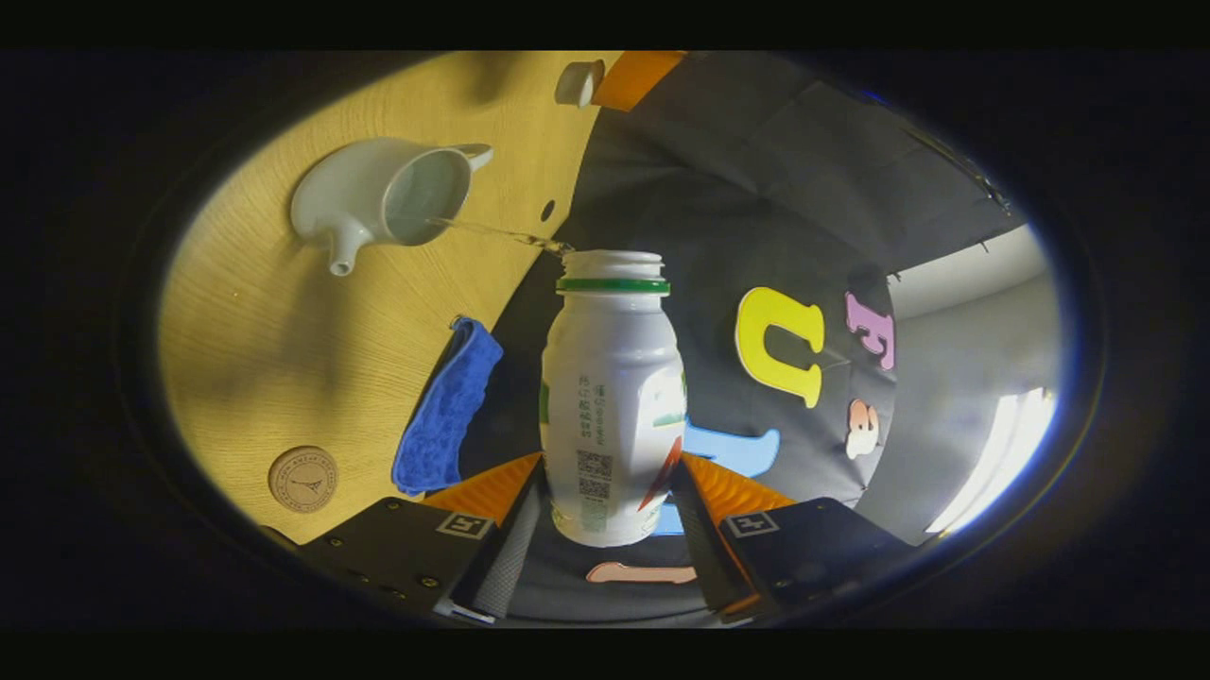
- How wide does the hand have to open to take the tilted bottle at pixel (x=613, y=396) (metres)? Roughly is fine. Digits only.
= 0.05
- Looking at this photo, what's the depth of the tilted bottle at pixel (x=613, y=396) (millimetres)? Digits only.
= 97
